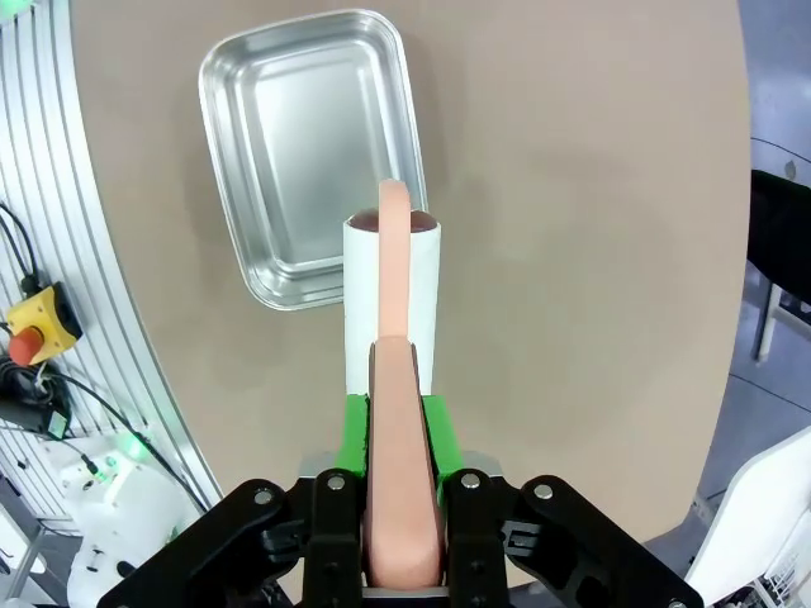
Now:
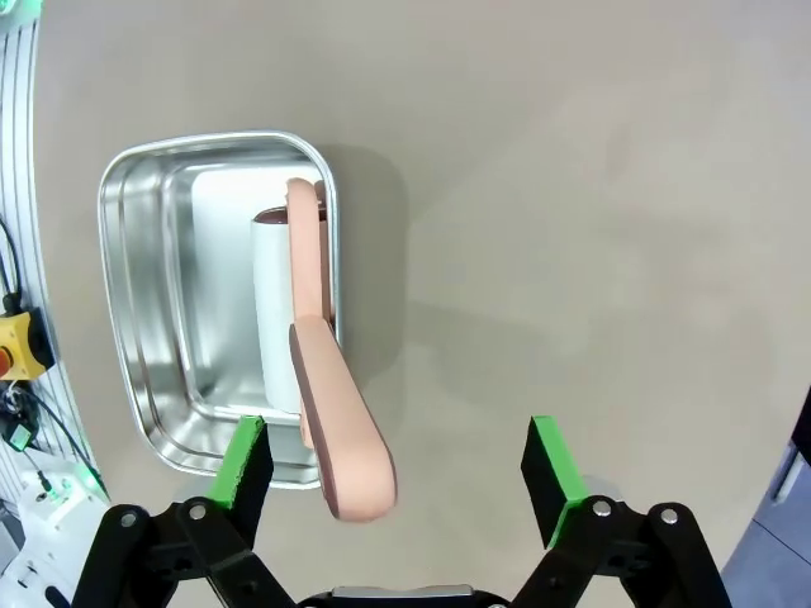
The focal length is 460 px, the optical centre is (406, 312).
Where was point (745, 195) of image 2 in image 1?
[660, 34]
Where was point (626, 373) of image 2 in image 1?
[609, 169]
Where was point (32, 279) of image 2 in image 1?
[50, 255]
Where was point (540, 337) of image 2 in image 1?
[542, 148]
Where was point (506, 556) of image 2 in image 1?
[556, 355]
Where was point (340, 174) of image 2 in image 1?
[378, 51]
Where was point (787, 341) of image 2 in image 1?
[720, 137]
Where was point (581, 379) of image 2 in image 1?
[578, 177]
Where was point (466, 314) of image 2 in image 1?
[487, 138]
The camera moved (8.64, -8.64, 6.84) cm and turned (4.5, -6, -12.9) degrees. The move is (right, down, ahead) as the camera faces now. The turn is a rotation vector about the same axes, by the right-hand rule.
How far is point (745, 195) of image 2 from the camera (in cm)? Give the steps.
Match in image 1: (660, 34)
Lens distortion: too large to triangulate
Estimated depth: about 22.1 cm
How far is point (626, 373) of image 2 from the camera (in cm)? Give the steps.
Match in image 1: (609, 169)
Lens distortion: too large to triangulate
Estimated depth: about 26.4 cm
